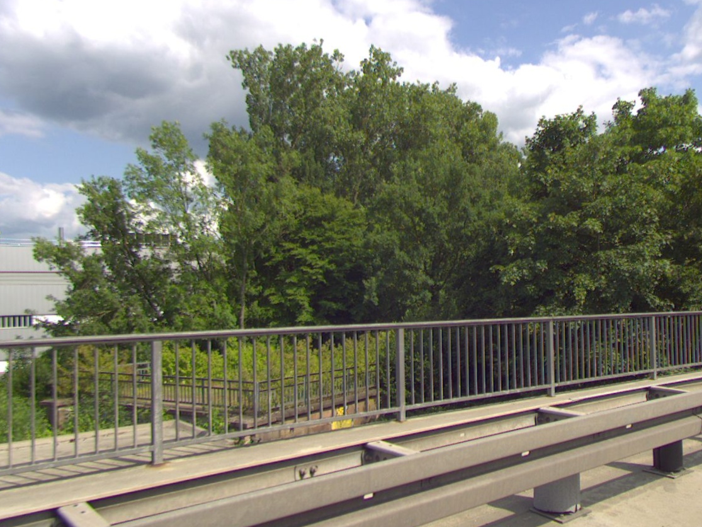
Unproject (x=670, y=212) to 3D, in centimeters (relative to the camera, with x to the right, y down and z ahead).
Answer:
(1037, -162, 1951)

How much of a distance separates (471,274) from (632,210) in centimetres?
1140

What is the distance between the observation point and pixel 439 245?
35055mm

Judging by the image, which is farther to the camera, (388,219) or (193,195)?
(388,219)

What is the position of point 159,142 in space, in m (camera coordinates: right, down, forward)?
(-10.02, -6.12, 34.35)

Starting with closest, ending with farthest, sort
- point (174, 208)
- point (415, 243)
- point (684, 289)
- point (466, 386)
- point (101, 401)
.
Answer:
1. point (684, 289)
2. point (101, 401)
3. point (466, 386)
4. point (174, 208)
5. point (415, 243)

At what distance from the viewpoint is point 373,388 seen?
25181mm

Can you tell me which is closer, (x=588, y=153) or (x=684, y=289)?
(x=684, y=289)

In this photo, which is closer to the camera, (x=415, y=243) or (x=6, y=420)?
(x=6, y=420)

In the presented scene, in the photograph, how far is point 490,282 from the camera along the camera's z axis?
29299mm

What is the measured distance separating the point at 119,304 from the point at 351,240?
46.3ft

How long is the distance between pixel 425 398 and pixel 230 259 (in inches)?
647

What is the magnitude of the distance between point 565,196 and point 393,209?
14.2 meters

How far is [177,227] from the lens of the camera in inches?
1294

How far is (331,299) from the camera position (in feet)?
125

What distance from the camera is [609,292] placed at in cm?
1709

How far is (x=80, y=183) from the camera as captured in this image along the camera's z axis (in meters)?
34.1

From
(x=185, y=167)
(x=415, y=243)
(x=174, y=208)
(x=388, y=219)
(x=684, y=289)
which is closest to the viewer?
(x=684, y=289)

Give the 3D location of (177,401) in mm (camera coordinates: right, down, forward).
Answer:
(-5900, 4587, 22023)

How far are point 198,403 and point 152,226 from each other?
37.0 feet

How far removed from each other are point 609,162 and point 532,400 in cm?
760

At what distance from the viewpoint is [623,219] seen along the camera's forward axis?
64.5 ft

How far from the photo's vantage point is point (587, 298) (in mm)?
18603
